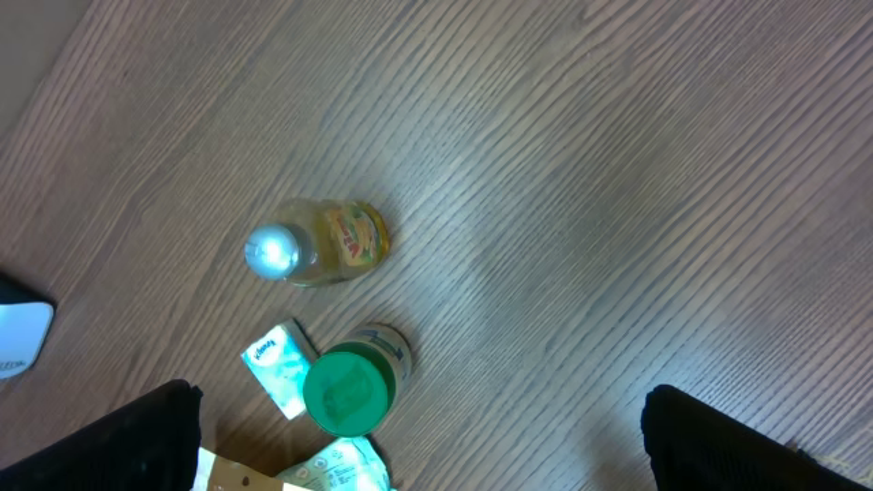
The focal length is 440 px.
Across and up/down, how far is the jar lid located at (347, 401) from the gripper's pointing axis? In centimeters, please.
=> Shift 6.4 centimeters to the left and 16.9 centimeters down.
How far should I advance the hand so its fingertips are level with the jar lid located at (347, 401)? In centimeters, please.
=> I'd say 17.5 centimeters.
